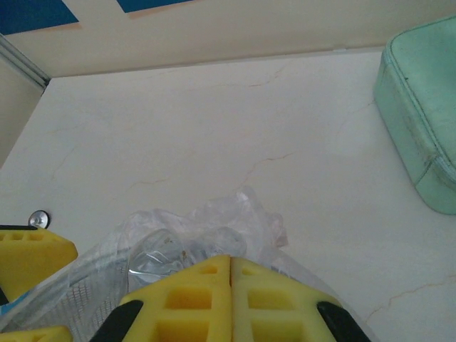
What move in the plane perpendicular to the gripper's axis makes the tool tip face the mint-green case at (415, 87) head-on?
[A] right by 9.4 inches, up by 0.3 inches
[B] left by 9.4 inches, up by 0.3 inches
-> [A]
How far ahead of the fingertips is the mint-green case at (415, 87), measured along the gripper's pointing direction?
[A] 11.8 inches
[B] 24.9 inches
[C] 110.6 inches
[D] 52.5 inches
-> [A]
